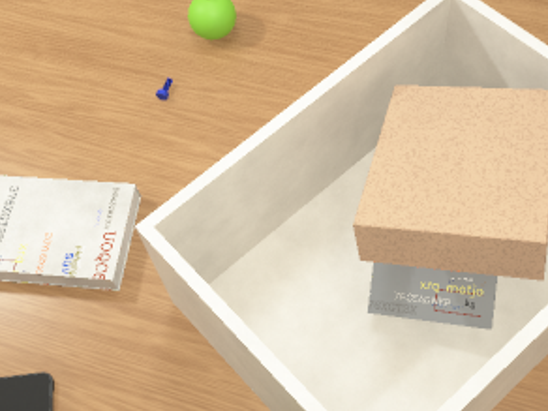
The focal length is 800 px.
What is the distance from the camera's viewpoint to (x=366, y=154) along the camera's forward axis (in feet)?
3.000

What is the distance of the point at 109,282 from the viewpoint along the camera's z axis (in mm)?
845

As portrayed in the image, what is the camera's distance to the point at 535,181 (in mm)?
674

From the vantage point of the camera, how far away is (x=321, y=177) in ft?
2.859

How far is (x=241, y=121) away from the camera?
957 millimetres

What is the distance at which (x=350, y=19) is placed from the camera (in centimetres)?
102.1

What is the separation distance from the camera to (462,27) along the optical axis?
0.822m

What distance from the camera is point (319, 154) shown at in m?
0.833

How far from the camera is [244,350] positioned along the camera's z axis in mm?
654
